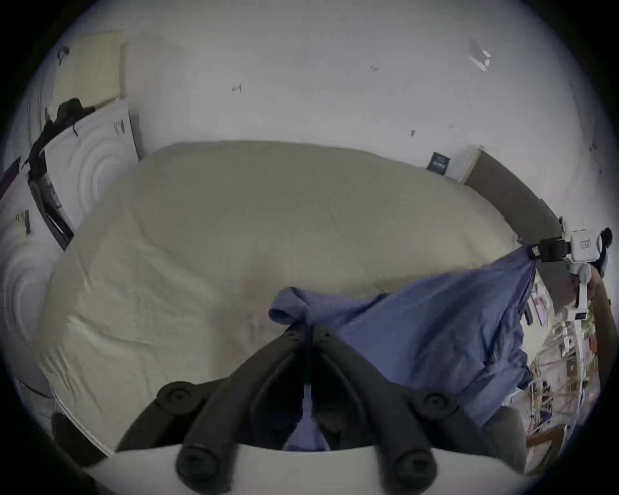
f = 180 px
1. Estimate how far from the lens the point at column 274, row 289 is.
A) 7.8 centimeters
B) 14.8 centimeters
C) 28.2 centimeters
C
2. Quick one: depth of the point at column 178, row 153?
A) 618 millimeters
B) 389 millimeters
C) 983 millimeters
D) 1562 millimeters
A
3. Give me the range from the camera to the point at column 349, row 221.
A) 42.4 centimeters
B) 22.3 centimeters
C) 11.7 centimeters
A
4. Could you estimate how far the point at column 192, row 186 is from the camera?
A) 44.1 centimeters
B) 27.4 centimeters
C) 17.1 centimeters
A
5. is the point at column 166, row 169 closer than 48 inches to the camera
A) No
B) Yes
B
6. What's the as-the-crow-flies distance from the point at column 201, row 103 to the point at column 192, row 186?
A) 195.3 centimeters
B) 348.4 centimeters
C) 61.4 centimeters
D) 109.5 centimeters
C
